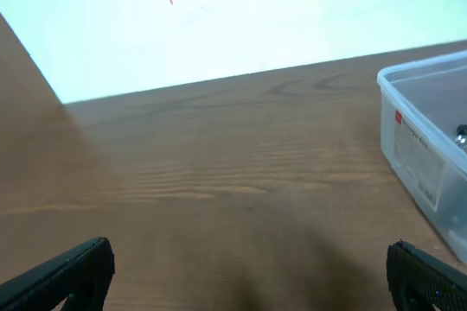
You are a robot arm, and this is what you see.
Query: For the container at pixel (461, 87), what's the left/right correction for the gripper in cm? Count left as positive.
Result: -22.9
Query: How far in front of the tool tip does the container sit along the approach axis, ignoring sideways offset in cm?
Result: 23.3
